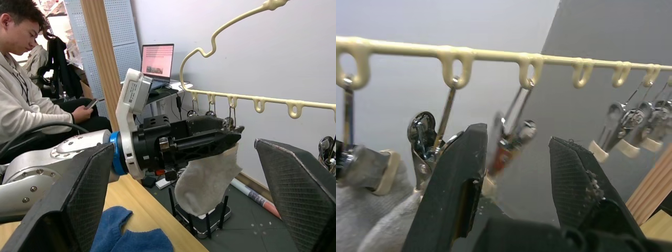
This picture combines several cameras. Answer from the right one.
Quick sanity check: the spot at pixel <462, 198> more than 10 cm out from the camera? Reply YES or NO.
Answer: NO
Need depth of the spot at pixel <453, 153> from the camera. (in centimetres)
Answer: 7.5 cm
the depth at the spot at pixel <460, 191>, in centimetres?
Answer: 6.1 cm
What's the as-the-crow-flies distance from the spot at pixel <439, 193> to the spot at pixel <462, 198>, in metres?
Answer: 0.007 m
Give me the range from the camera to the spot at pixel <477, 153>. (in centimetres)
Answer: 7.4 cm
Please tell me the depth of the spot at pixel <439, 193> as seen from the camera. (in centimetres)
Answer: 6.0 cm
